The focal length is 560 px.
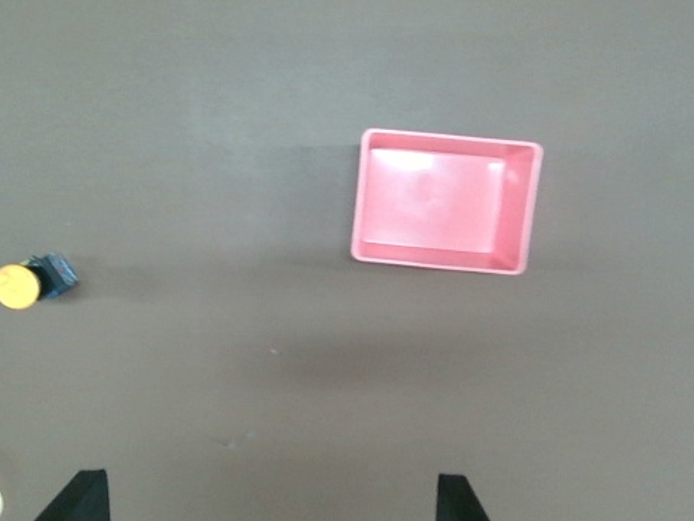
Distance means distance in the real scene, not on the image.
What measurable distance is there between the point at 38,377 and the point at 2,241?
0.468 ft

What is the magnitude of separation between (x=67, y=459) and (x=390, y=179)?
0.444 m

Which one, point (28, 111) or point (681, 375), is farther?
point (681, 375)

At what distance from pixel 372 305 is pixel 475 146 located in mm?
175

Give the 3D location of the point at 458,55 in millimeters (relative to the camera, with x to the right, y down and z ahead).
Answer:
(100, -185, 520)

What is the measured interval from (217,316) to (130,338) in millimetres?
92

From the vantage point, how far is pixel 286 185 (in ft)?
1.746

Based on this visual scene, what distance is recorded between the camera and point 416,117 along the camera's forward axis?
52.6 centimetres

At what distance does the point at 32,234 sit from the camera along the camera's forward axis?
20.99 inches

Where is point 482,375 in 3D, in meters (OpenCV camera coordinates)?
(0.135, 0.116, 0.560)

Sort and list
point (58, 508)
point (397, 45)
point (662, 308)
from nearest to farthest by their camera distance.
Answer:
point (58, 508) < point (397, 45) < point (662, 308)

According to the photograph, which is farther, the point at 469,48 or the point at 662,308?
the point at 662,308

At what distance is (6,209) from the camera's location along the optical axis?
53.0 centimetres

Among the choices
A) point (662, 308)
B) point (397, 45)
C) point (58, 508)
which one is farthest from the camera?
point (662, 308)

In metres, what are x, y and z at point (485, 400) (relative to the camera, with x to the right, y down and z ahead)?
(0.139, 0.141, 0.563)

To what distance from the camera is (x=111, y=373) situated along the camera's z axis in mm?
553

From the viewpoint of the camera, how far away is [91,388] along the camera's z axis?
21.85 inches

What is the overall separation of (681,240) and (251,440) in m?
0.464

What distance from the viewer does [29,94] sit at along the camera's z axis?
1.695ft

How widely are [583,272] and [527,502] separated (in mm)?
246

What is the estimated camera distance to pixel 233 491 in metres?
0.572

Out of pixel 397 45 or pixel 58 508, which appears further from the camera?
pixel 397 45

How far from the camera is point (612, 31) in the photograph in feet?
1.704
